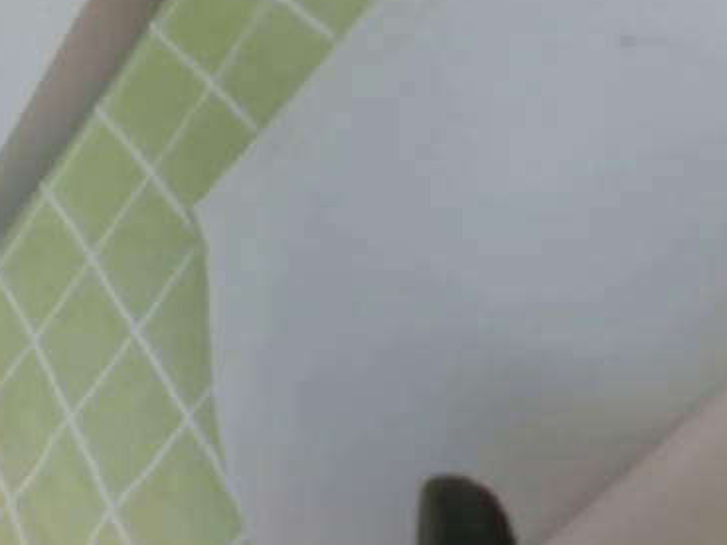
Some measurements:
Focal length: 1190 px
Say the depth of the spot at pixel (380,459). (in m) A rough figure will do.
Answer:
0.30 metres
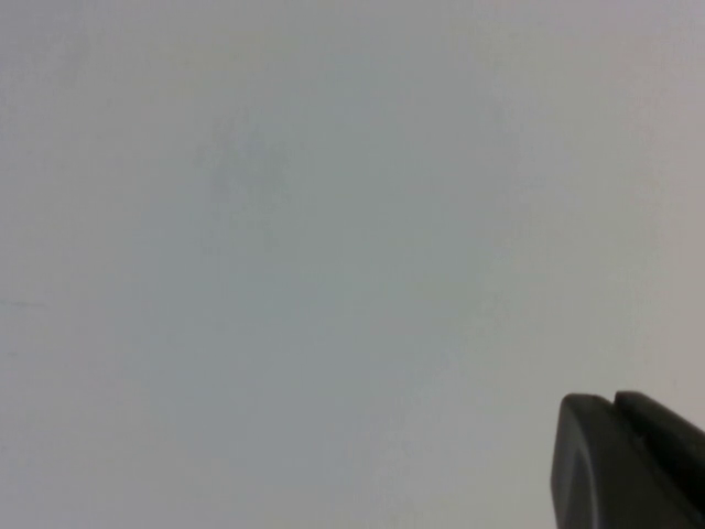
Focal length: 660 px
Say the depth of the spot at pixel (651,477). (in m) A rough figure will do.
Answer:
0.08 metres
